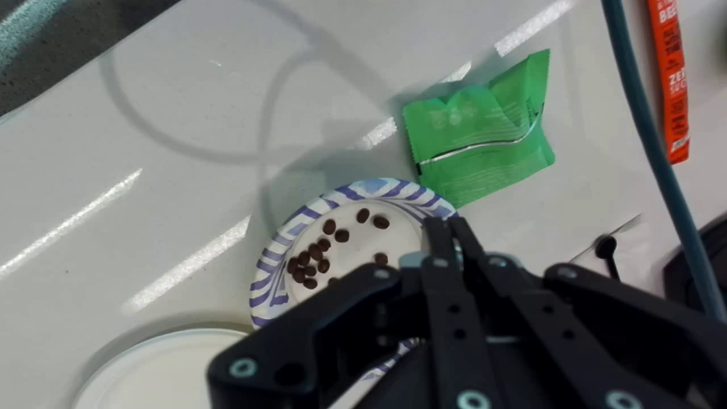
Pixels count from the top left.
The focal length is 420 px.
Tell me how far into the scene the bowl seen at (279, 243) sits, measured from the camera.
23.6cm.
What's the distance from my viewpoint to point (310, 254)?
28.2cm.
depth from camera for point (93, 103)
21.6cm.
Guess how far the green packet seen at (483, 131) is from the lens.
26.2cm.
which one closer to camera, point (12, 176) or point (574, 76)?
Point (12, 176).
